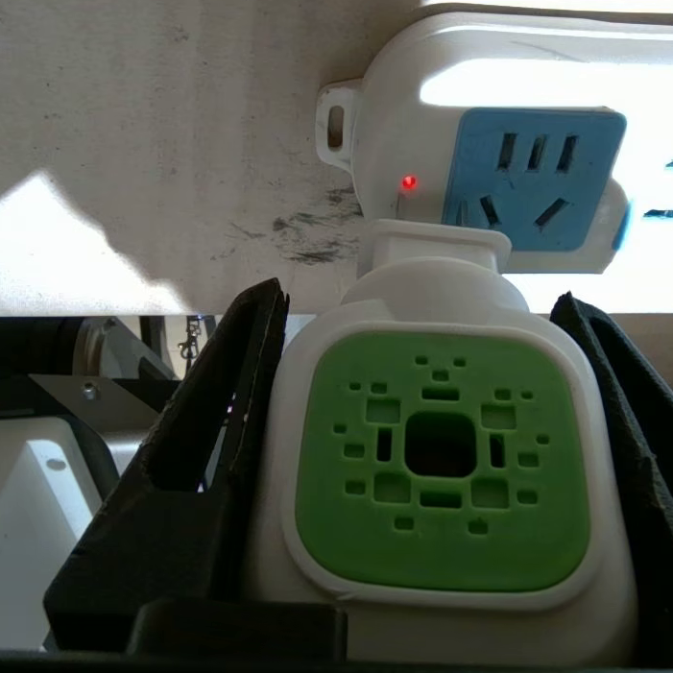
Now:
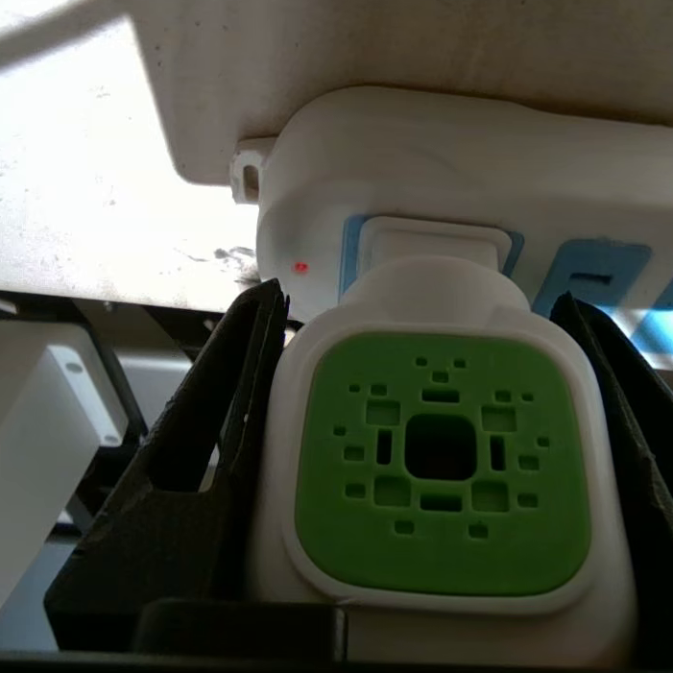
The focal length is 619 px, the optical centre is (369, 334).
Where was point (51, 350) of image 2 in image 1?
[30, 447]
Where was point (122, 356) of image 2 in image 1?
[111, 442]
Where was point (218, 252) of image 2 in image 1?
[277, 223]
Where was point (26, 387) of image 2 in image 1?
[8, 486]
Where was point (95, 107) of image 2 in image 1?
[173, 53]
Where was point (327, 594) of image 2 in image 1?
on the gripper
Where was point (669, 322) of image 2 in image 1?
out of view
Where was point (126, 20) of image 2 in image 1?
out of view
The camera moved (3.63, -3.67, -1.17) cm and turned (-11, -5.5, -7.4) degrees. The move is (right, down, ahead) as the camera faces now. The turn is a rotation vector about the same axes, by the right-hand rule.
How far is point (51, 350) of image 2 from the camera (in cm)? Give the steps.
Same point in image 1: (30, 447)
Lens distortion: small
Corrected for the turn = (30, 447) rotated by (11, 5.5, 7.4) degrees = (103, 287)
Disparity in y = 287 - 350 = -63 px
Pixels from centre = 287 - 334 = -47 px
Depth = (focal length * move down - pixels from centre * move ahead) / disparity = (619 * (-3.67) - (-47) * (-1.17)) / (-63) = (-2271.73 - 54.99) / (-63) = -2326.72 / (-63) = 36.9 cm
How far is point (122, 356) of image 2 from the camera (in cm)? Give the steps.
Same point in image 1: (111, 442)
Lens distortion: small
Corrected for the turn = (111, 442) rotated by (11, 5.5, 7.4) degrees = (177, 292)
Disparity in y = 292 - 356 = -64 px
Pixels from centre = 292 - 334 = -42 px
Depth = (focal length * move down - pixels from centre * move ahead) / disparity = (619 * (-3.67) - (-42) * (-1.17)) / (-64) = (-2271.73 - 49.14) / (-64) = -2320.87 / (-64) = 36.3 cm
